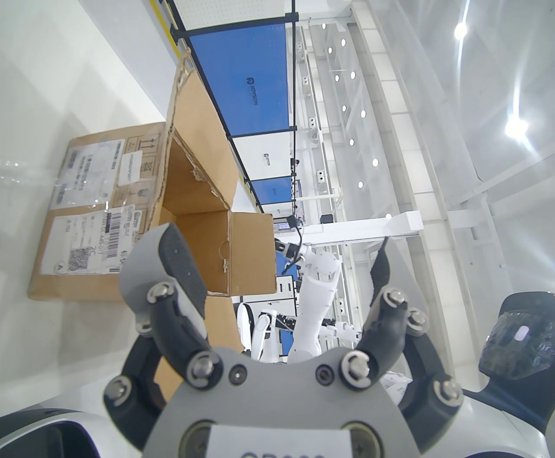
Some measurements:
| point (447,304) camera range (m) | 4.31 |
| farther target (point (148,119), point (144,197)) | point (148,119) |
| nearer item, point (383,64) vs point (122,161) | point (122,161) |
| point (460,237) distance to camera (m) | 4.47 |
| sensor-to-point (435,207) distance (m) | 4.58 |
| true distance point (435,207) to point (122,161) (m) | 5.66 |
